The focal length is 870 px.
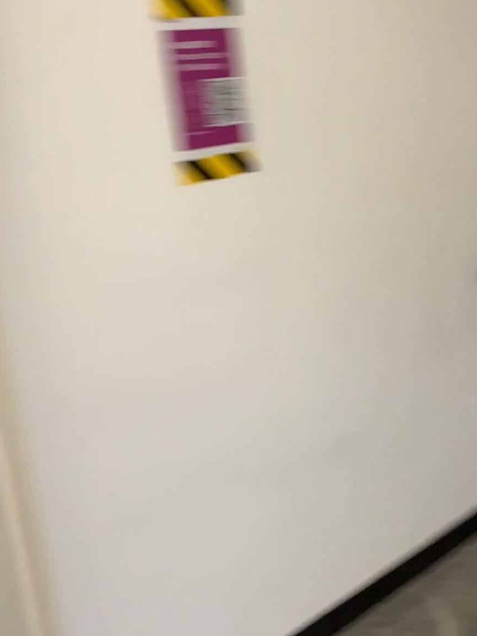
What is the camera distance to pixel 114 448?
1.80 metres

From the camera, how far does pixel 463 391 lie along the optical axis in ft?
8.59

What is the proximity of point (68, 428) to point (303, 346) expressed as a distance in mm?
660

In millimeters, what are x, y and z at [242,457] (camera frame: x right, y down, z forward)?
(8, 329, 2038)

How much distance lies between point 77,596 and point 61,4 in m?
1.14

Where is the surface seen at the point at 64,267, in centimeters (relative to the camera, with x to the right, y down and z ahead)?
(-33, -9, 168)

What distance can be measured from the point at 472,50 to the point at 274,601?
160 centimetres

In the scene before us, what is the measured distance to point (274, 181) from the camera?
6.62 ft

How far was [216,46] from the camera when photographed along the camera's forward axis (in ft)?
6.11

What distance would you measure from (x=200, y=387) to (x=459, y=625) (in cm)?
105

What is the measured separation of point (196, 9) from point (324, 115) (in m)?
0.43

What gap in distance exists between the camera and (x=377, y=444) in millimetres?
2365

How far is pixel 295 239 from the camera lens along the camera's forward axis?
6.81 feet

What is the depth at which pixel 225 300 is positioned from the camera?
1.96m

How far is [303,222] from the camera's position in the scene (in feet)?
6.85

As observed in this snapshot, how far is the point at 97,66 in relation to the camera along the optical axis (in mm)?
1678

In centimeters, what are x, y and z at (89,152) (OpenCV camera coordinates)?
(-28, -31, 169)
